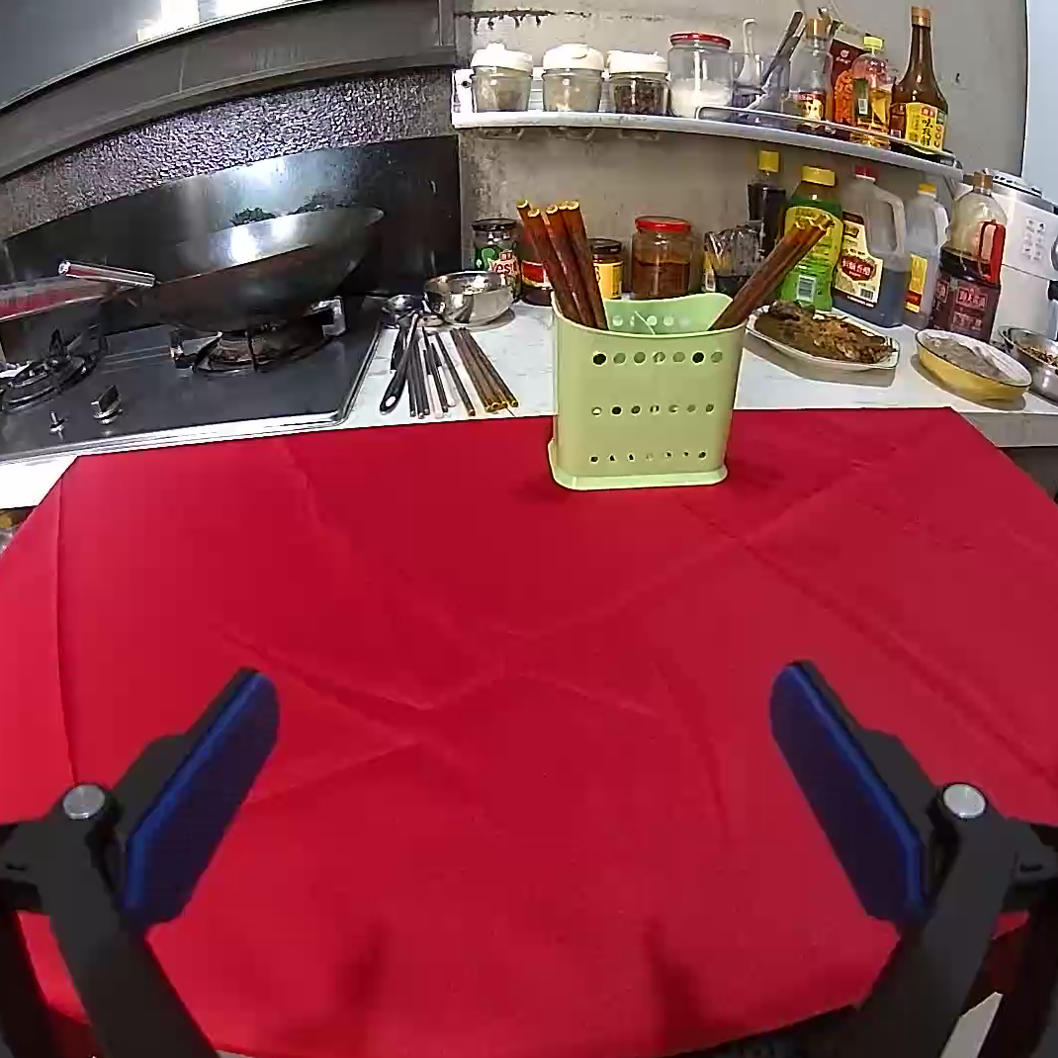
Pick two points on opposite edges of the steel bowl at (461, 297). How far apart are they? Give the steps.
Actual span ≈ 11.7 cm
Edges: (425, 298), (512, 298)
Span in the image = 512 - 425 = 87 px
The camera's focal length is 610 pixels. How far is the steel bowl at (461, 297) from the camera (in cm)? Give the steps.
Depth = focal length · actual span / span in the image = 610 · 11.7 / 87 = 82.0 cm
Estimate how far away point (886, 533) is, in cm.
41.2
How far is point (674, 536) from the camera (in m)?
0.419
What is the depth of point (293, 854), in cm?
23.4
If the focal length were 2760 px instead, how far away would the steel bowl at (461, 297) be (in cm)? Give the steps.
Depth = focal length · actual span / span in the image = 2760 · 11.7 / 87 = 371.2 cm
